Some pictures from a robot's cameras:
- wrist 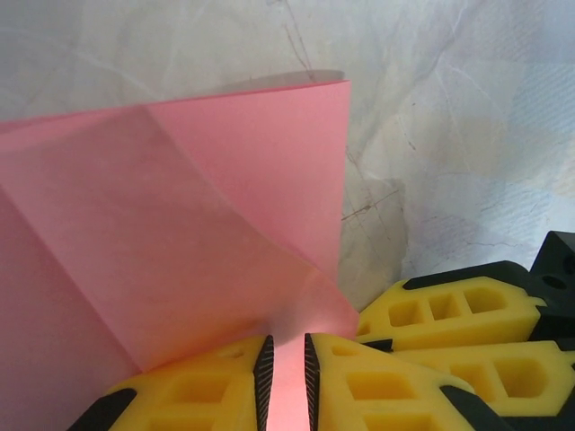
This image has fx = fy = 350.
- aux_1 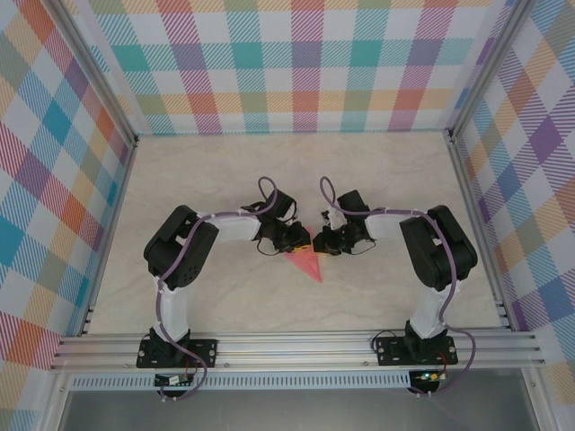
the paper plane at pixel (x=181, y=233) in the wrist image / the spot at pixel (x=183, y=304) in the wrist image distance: 1.6 cm
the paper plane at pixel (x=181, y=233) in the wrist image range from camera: 6.4 cm
